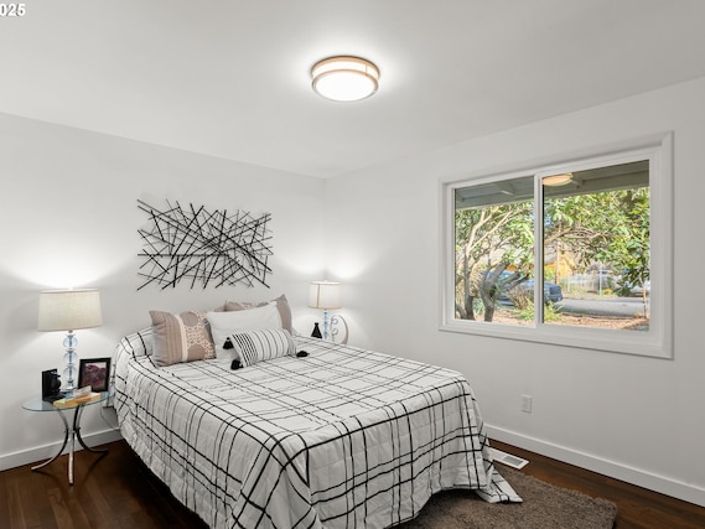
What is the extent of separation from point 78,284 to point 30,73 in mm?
1468

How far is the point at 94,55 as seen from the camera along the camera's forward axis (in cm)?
223

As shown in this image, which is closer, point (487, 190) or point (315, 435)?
point (315, 435)

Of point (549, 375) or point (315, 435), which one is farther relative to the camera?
point (549, 375)

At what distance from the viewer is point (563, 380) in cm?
295

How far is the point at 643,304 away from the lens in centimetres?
272

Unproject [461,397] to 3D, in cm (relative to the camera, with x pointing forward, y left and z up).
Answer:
(255, -65, -79)

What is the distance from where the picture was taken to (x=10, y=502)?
2525 mm

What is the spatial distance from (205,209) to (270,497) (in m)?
2.82

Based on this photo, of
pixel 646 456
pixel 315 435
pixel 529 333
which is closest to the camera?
pixel 315 435

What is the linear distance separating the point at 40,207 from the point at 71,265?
17.7 inches

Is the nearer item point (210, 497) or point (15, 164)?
point (210, 497)

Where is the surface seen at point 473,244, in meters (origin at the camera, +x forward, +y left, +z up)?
(3.69, -1.05, 0.17)

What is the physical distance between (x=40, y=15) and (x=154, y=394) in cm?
198

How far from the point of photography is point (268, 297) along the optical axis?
14.3ft

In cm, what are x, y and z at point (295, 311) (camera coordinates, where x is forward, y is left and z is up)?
(461, 61, -50)

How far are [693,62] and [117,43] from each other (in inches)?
117

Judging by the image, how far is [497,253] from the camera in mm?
3523

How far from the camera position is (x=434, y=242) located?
377cm

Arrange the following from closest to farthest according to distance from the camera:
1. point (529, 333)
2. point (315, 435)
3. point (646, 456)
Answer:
point (315, 435) → point (646, 456) → point (529, 333)

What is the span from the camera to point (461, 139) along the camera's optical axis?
3484 millimetres

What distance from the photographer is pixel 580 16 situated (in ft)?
6.16

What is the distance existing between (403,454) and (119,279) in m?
2.60
